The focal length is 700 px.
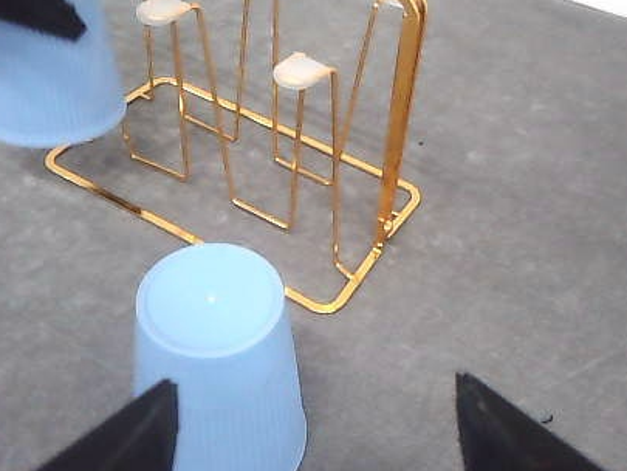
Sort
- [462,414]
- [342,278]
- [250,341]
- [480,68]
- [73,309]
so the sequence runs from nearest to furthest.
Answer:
[462,414] < [250,341] < [73,309] < [342,278] < [480,68]

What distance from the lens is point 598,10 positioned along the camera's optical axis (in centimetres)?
66.7

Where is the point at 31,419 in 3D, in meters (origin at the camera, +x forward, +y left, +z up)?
(0.344, 0.137, -0.090)

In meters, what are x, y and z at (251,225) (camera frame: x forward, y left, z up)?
(0.445, 0.039, 0.006)

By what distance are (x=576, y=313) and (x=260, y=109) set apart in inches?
10.53

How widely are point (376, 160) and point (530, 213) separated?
0.364 feet

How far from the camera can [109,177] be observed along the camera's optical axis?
467 millimetres

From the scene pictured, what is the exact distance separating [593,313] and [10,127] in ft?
1.171

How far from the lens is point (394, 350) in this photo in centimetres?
38.6

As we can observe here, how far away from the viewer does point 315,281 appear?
1.365ft

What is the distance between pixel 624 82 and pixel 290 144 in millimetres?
293

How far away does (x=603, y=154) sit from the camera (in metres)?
0.516

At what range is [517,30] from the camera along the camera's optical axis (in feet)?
2.074

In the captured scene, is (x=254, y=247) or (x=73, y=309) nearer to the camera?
(x=73, y=309)

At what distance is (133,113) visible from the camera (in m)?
0.517

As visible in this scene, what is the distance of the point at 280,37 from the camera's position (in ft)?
1.978

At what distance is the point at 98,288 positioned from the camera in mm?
402

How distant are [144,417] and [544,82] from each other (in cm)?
53.9

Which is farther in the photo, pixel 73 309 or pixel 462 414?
pixel 73 309

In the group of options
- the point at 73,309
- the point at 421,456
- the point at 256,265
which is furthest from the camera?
the point at 73,309

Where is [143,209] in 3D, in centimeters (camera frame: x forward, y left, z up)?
(44.8, 10.9, 1.6)

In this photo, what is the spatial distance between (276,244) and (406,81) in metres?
0.140

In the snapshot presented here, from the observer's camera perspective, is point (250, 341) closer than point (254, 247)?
Yes
